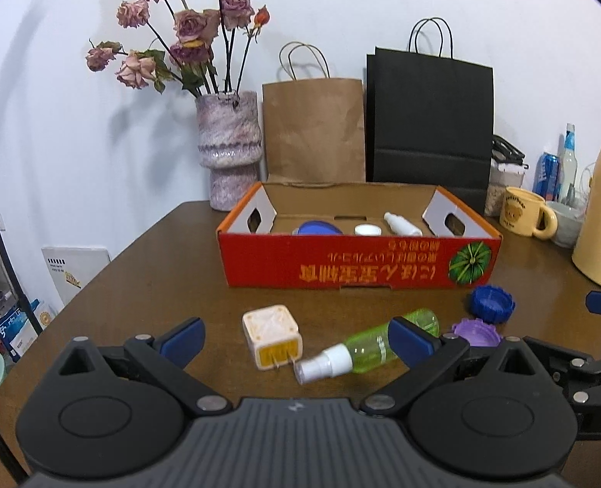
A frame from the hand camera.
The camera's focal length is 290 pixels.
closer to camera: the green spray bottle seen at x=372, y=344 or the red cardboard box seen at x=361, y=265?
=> The green spray bottle
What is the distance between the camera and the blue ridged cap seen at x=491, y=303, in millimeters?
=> About 259 millimeters
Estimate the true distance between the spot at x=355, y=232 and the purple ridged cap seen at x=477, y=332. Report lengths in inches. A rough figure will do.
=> About 11 inches
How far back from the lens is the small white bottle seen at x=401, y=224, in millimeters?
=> About 431 millimeters
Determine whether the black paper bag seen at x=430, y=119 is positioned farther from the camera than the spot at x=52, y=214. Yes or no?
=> No
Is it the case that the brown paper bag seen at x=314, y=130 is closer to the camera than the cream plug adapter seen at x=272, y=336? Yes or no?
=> No
